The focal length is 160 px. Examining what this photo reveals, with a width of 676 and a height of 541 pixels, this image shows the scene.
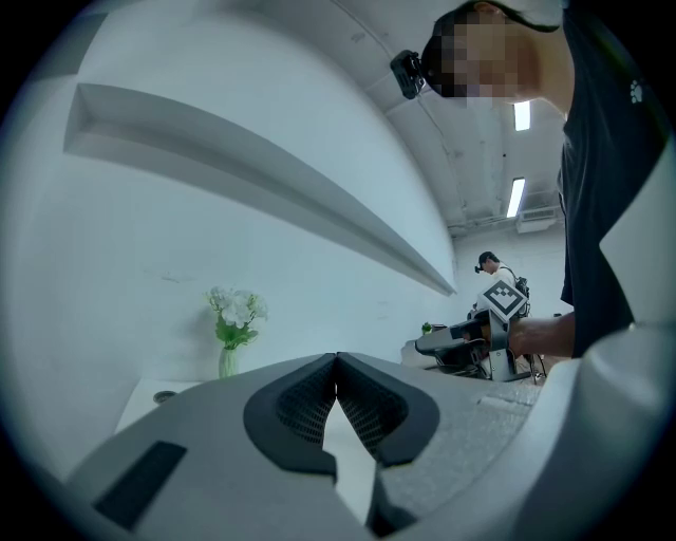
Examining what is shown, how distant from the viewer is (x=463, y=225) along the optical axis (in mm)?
3315

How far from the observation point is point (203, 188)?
39.2 cm

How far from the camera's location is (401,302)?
127.7cm

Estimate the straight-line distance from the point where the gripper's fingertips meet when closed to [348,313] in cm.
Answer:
70.4

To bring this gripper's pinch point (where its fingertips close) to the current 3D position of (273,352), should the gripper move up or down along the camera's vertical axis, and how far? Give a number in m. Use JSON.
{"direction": "down", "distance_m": 0.232}

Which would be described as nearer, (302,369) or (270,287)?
(302,369)

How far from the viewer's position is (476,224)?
3.152 metres

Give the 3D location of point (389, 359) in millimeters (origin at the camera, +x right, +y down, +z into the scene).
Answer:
(370, 644, 1043)

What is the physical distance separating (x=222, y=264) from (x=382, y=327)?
0.970 meters

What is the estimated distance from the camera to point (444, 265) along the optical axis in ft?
7.206

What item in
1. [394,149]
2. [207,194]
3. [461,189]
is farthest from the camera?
[461,189]

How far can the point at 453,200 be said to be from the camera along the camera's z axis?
8.657 ft

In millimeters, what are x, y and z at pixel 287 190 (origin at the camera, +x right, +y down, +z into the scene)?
(-216, -346, 626)

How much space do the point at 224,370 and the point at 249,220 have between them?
1.554ft

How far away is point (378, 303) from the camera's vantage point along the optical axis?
101.3 centimetres

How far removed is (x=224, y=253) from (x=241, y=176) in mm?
297

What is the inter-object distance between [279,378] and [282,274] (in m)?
0.534

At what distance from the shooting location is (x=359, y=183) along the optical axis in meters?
0.727

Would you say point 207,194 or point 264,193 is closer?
point 207,194

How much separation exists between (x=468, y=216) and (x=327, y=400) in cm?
461.0

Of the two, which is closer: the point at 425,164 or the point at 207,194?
the point at 207,194

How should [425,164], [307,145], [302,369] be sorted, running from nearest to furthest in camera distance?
[302,369]
[307,145]
[425,164]

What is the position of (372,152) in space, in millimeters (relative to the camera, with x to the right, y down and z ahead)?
(227, -791, 909)

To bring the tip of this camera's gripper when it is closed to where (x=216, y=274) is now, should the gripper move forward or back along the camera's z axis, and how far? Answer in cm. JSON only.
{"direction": "forward", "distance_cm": 30.1}

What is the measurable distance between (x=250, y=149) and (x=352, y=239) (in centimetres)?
64.5

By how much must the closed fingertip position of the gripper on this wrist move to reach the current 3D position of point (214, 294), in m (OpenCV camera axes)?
(-0.293, 0.000, 0.204)

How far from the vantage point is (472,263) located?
347.5 cm
